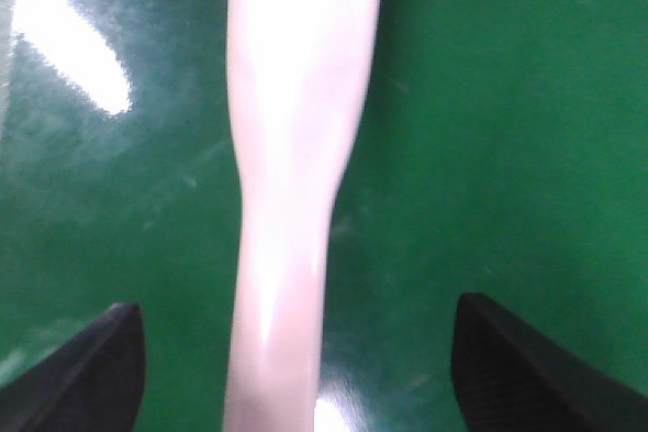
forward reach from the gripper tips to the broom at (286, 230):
3 cm.
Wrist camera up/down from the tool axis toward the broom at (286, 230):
Up.
